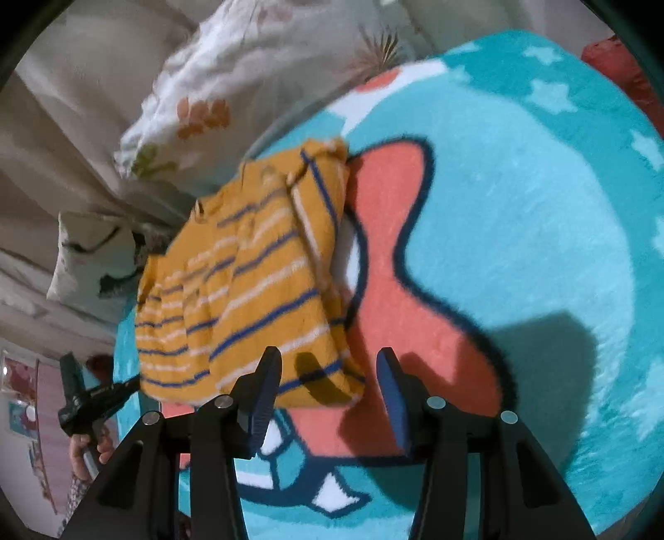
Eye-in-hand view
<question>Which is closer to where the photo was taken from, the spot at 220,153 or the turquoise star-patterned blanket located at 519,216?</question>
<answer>The nearer one is the turquoise star-patterned blanket located at 519,216.</answer>
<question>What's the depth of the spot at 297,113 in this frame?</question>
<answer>I'd estimate 27.8 cm.</answer>
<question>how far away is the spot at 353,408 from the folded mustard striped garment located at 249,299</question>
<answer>About 10.3 cm.</answer>
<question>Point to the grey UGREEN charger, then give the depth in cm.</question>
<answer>The camera can't see the grey UGREEN charger from here.</answer>
